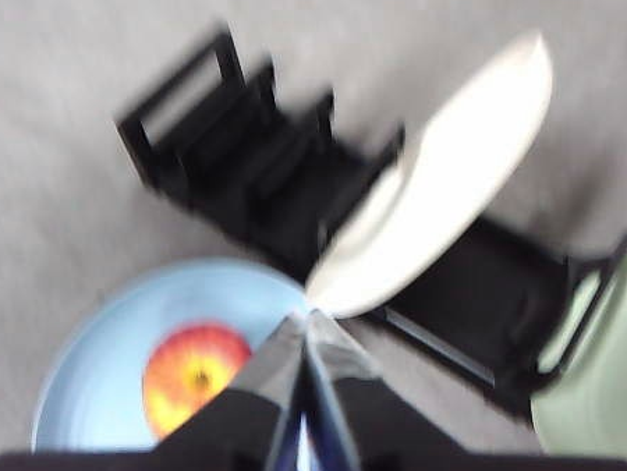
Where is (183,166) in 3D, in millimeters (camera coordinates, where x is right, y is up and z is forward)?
(-92, 49, 440)

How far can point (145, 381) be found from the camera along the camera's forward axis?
35.0 cm

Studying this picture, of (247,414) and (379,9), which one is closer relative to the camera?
(247,414)

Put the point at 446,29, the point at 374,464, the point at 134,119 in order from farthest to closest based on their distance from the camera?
the point at 446,29, the point at 134,119, the point at 374,464

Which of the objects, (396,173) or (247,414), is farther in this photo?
(396,173)

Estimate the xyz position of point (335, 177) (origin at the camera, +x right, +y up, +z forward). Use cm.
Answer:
(1.6, 4.4, 47.7)

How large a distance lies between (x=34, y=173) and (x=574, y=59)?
1.531 feet

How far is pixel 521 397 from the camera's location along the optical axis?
0.38 meters

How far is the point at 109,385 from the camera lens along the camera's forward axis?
16.21 inches

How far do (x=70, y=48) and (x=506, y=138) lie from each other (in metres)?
0.46

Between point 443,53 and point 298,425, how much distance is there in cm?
49.8

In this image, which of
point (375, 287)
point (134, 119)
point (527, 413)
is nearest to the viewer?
point (375, 287)

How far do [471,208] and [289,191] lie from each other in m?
0.21

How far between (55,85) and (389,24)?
1.018ft

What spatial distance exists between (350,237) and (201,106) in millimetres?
159

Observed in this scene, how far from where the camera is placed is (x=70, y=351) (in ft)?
1.33

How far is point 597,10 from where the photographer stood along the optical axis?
57.1 centimetres

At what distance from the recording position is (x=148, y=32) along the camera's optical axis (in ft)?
1.94

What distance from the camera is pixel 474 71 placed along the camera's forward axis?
543 millimetres

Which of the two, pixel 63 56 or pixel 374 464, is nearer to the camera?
pixel 374 464

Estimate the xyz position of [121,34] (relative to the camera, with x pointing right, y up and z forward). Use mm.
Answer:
(-183, 193, 592)

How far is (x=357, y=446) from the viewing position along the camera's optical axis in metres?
0.08

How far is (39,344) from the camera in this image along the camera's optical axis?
0.43 meters
